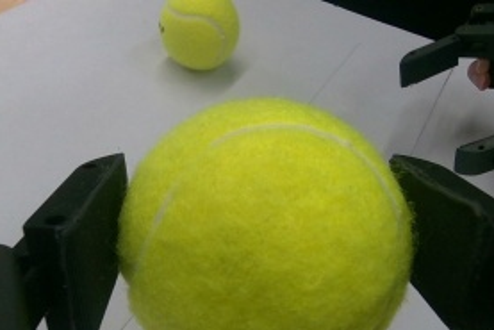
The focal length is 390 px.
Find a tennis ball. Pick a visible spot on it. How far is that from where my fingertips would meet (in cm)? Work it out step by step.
Where the fingertips would meet: at (248, 197), depth ≈ 10.8 cm
Tennis ball: at (198, 24), depth ≈ 29.4 cm
Forward = object depth - fingertip depth = 29.4 - 10.8 = 18.6 cm
Right of the fingertips ≈ -3.0 cm
Down from the fingertips ≈ -14.1 cm
Total distance = sqrt(forward^2 + right^2 + down^2) = sqrt(18.6^2 + (-3.0)^2 + (-14.1)^2) = 23.5 cm
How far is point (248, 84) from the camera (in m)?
0.339
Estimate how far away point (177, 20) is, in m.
0.297
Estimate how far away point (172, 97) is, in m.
0.318
